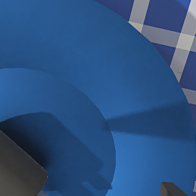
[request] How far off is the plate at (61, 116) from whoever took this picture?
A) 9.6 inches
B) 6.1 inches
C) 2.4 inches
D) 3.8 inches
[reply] B
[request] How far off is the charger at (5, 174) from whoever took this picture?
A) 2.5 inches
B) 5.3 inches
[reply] B
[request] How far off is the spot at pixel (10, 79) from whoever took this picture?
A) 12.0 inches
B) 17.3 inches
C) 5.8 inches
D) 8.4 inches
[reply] C
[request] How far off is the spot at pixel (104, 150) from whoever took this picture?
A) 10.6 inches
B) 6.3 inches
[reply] B
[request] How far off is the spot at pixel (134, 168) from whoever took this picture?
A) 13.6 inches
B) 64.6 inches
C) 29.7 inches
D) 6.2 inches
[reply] D
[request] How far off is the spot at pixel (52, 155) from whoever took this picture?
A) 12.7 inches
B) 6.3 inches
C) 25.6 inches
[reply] B
